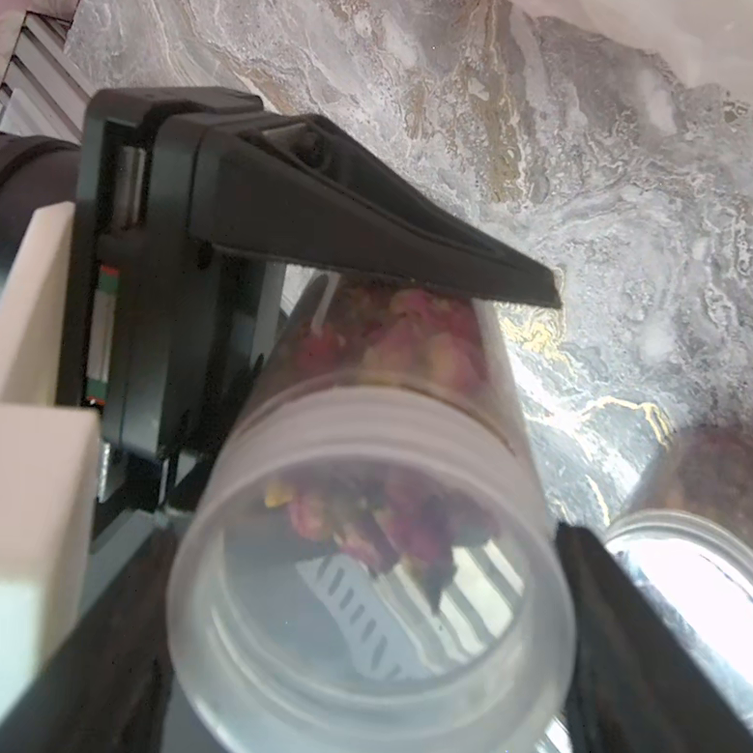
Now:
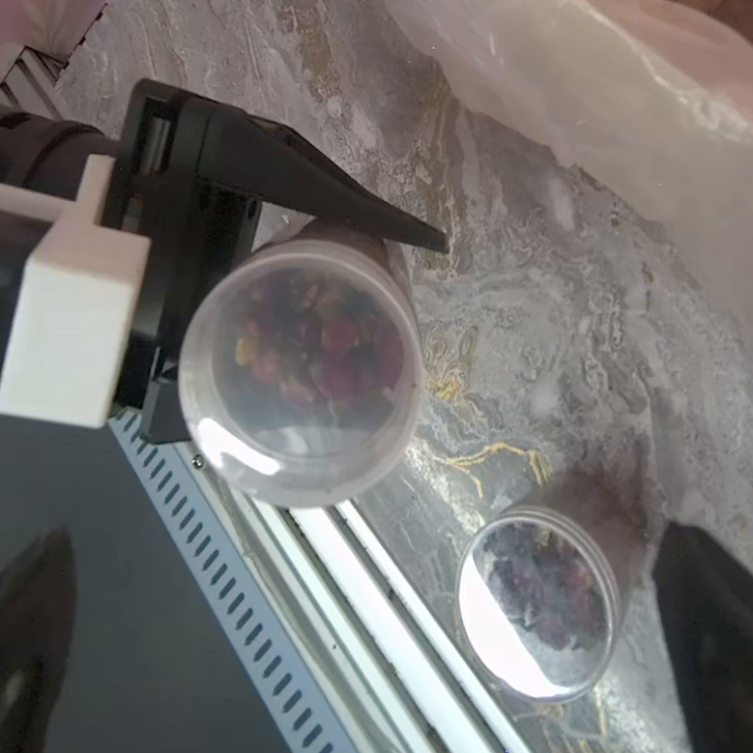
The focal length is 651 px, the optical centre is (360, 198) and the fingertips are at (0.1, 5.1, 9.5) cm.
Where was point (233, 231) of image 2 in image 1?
[254, 279]
